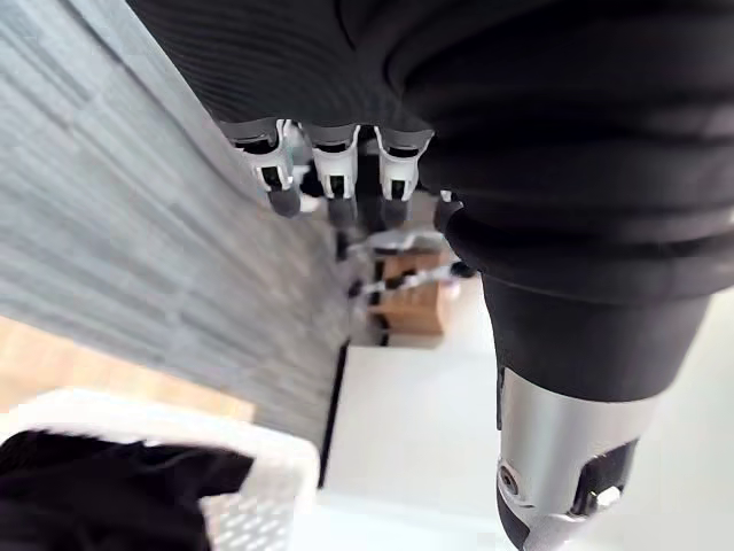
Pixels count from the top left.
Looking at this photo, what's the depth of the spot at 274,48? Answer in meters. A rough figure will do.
0.07 m

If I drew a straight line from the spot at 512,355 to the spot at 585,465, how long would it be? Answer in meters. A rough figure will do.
0.03 m

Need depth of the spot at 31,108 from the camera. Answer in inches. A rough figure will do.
24 in

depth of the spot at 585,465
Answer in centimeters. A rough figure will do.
7 cm

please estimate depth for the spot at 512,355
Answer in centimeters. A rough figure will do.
8 cm

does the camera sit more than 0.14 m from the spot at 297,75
no

